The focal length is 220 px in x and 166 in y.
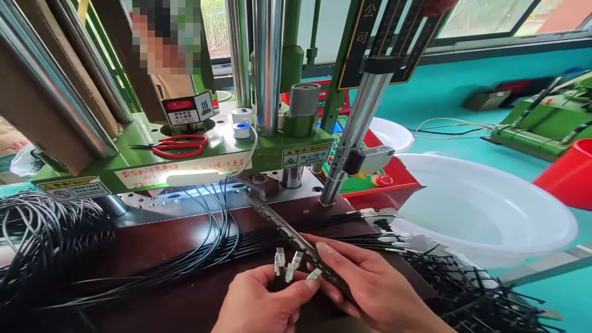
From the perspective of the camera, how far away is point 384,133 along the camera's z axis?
139.3 centimetres

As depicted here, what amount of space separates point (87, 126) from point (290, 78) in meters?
0.32

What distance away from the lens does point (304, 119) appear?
343 mm

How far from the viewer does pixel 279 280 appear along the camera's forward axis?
0.26m

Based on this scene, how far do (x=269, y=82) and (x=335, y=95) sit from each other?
10.3 cm

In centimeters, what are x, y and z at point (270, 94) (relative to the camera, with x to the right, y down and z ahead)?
(-3.7, -13.3, 31.4)

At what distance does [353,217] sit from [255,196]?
183 mm

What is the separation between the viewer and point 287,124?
0.35 meters

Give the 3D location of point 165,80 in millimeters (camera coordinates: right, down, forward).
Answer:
(-175, -158, 273)

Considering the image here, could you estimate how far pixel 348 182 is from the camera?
58.4 cm

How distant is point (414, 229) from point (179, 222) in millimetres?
722

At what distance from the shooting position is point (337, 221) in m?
0.40

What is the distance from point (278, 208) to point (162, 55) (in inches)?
14.69

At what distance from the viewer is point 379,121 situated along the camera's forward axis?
1400 millimetres

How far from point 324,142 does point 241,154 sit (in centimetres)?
13.4

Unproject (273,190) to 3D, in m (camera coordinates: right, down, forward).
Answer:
(-0.046, 0.065, 0.448)

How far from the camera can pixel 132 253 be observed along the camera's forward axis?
292 mm

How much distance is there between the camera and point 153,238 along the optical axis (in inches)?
12.74
